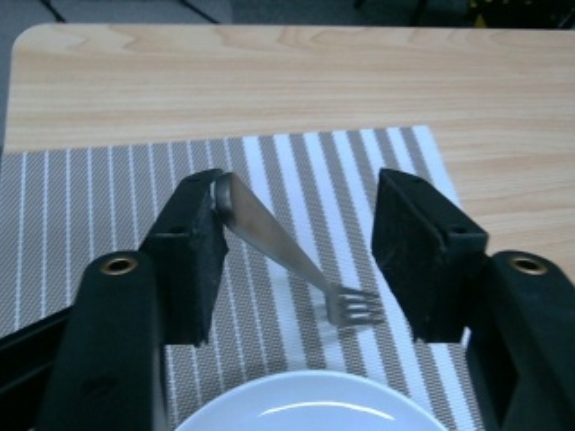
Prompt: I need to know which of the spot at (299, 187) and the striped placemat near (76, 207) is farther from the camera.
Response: I think the spot at (299, 187).

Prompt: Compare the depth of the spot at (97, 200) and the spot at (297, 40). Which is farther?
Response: I'd go with the spot at (297, 40).

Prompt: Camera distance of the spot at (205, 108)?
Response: The spot at (205, 108) sits about 278 mm away.

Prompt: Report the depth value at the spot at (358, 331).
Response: About 235 mm.

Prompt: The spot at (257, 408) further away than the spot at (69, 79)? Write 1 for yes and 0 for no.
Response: 0

